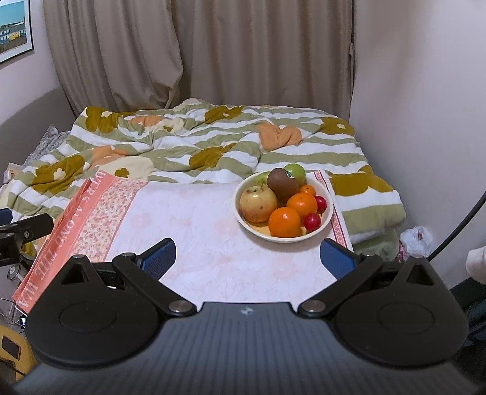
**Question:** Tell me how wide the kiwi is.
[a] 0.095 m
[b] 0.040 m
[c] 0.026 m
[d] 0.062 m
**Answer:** d

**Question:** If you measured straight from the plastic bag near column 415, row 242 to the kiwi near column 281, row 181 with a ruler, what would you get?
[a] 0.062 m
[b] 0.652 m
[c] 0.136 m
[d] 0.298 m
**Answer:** b

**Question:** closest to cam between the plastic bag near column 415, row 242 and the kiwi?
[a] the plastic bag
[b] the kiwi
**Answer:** b

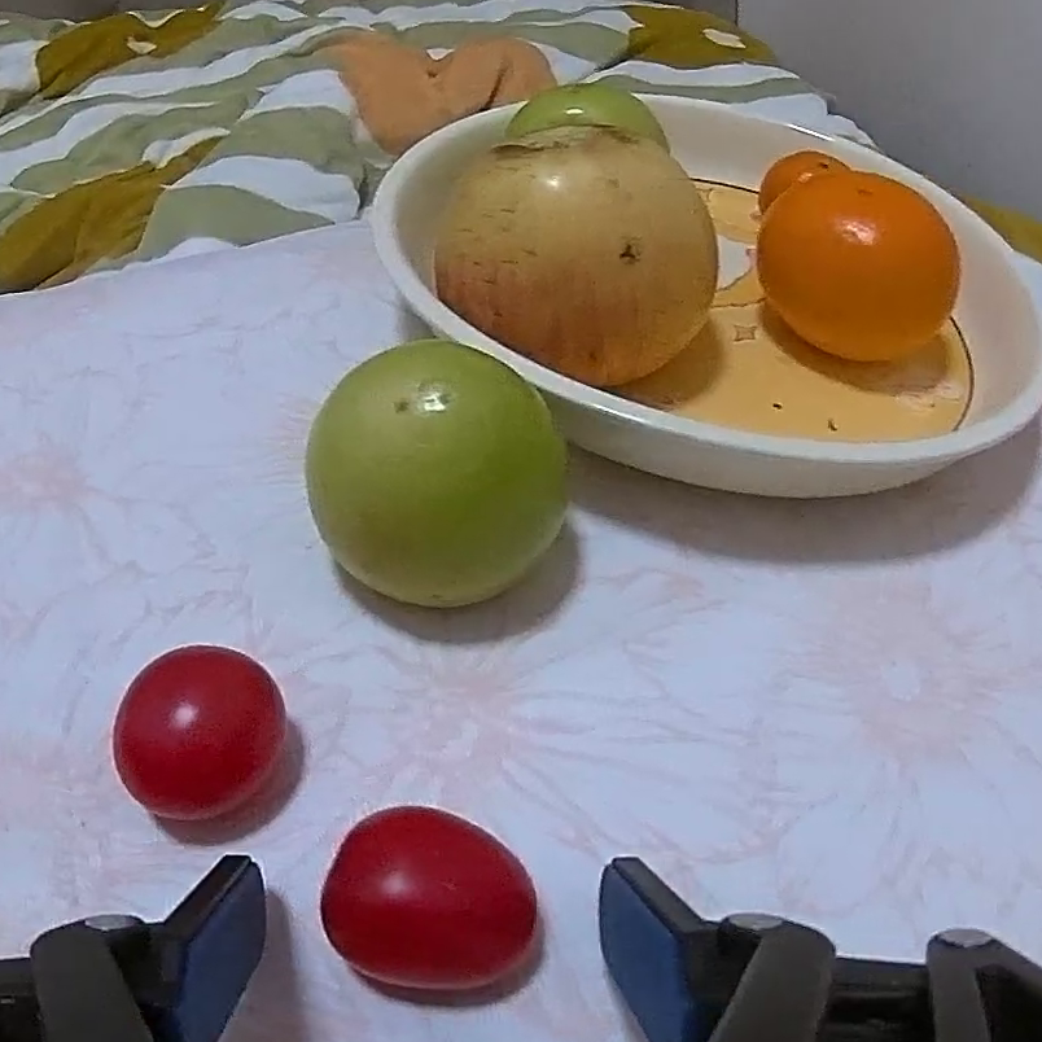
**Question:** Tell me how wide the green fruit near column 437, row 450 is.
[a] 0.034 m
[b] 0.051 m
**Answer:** b

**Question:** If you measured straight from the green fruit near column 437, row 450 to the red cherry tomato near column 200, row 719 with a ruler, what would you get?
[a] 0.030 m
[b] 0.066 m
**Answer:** b

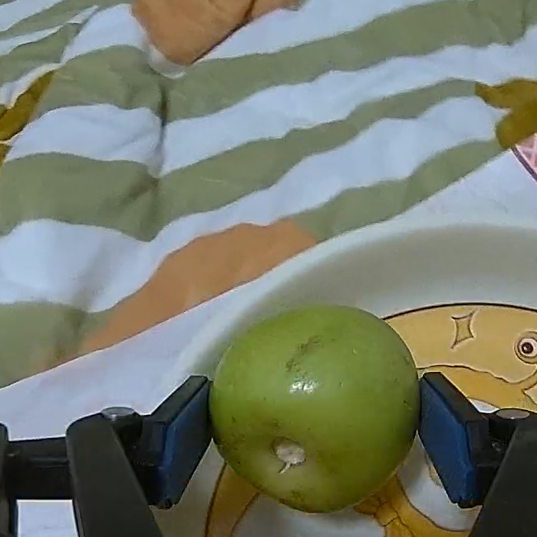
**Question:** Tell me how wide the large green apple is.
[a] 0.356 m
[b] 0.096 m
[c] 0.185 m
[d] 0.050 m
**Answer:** d

